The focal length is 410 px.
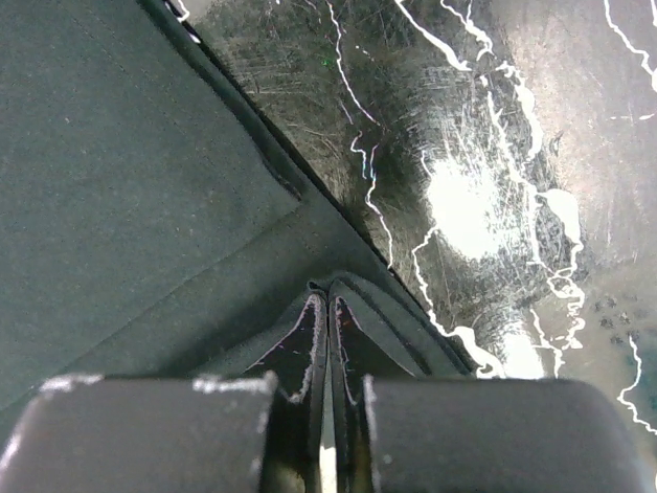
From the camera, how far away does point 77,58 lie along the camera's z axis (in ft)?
0.49

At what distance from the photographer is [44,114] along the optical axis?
0.527ft

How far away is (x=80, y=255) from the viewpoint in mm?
193

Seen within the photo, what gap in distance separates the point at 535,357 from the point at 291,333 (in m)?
0.14

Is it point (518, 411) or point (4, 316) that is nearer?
point (518, 411)

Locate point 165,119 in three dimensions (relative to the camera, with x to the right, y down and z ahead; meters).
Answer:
(-0.062, -0.048, 0.157)

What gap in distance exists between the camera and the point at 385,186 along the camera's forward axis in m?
0.16

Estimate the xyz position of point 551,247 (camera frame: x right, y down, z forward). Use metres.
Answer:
(0.092, 0.000, 0.167)

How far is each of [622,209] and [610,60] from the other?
5.7cm

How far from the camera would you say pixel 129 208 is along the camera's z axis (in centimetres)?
17.8

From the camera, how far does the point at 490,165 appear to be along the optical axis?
153mm

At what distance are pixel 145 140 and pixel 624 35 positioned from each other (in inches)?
6.73

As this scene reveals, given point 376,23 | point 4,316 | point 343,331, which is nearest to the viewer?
point 343,331

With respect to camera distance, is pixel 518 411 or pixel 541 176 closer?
pixel 518 411

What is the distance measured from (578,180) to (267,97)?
120 millimetres

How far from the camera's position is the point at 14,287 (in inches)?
8.10

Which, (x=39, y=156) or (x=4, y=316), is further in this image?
(x=4, y=316)

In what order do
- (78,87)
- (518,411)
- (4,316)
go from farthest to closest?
(4,316) → (78,87) → (518,411)

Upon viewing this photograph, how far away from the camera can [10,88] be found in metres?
0.16

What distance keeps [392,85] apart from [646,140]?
92 millimetres

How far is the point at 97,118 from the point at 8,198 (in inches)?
2.47

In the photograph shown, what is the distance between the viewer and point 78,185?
6.86 inches

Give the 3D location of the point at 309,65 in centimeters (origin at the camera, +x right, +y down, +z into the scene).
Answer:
(-0.7, -6.3, 14.3)
